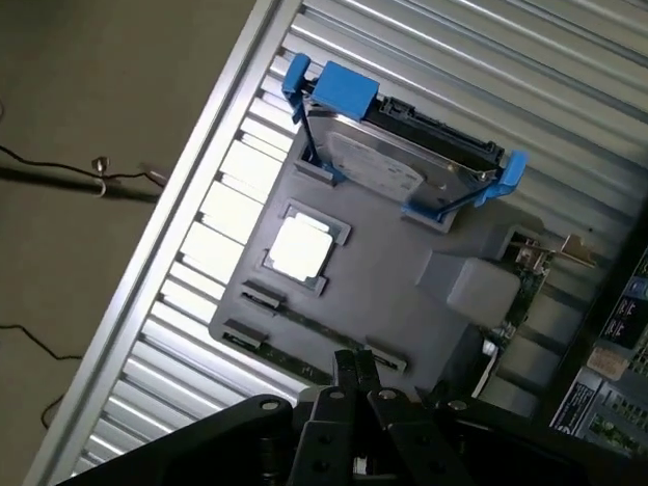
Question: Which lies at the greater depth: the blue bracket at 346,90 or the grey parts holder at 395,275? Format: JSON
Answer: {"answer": "grey parts holder"}

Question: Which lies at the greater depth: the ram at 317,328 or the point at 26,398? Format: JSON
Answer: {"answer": "point at 26,398"}

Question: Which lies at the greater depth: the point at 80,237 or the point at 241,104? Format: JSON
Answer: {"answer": "point at 80,237"}

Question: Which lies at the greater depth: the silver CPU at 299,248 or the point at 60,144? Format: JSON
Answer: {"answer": "point at 60,144"}

